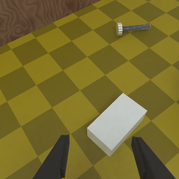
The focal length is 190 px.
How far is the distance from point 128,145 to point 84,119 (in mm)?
71

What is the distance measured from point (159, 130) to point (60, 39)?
243 millimetres

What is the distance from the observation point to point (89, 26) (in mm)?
394

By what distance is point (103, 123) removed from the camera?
0.796ft

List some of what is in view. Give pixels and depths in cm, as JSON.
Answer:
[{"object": "block", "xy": [116, 123], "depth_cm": 24.2}, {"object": "bolt", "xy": [130, 28], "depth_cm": 36.6}]

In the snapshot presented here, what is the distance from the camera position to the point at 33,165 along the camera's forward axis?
0.245 meters

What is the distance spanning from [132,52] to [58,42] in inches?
5.66

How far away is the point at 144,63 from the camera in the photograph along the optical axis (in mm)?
336

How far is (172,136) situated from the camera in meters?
0.264

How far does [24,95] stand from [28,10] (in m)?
0.334

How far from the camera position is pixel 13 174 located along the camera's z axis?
0.784 ft

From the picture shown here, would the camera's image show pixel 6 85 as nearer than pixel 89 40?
Yes

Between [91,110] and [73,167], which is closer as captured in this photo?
[73,167]

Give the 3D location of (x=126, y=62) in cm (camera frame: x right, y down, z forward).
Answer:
(6.5, -4.8, 33.8)

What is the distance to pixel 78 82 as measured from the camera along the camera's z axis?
31.6 centimetres

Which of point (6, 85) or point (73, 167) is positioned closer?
point (73, 167)

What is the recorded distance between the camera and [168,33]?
37.7 centimetres

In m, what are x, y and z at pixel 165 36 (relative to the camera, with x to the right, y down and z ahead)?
(0.146, -0.103, 0.373)
